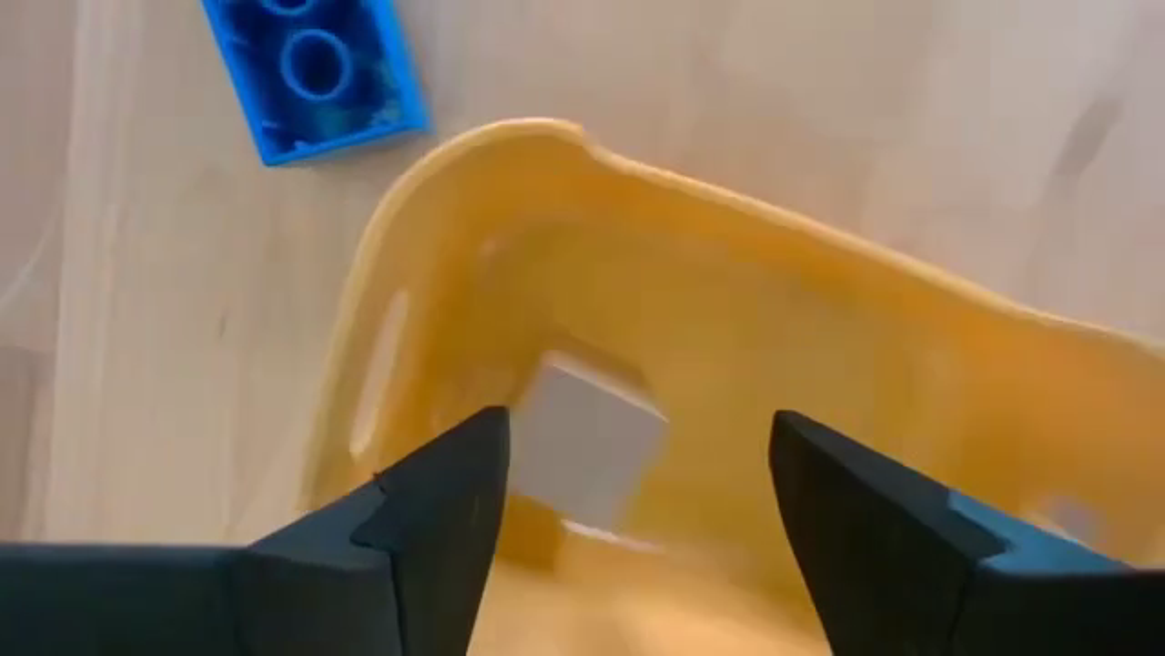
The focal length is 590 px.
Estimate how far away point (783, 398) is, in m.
0.164
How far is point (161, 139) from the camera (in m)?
0.136
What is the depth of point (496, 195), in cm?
13.6
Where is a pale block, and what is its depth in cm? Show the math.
Pixel: (587, 438)
Edge pixels: (549, 504), (609, 391)
Apparent span = √((609 - 549)² + (504 - 391)²) = 128 px
Real span ≈ 3.0 cm
Distance = focal length · real span / apparent span = 590 · 3.0 / 128 = 13.8 cm
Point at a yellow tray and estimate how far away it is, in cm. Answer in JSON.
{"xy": [765, 312], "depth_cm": 15.8}
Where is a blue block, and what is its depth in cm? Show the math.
Pixel: (314, 73)
Edge pixels: (233, 87), (407, 42)
Apparent span = √((407 - 233)² + (87 - 42)²) = 180 px
Real span ≈ 3.7 cm
Distance = focal length · real span / apparent span = 590 · 3.7 / 180 = 12.1 cm
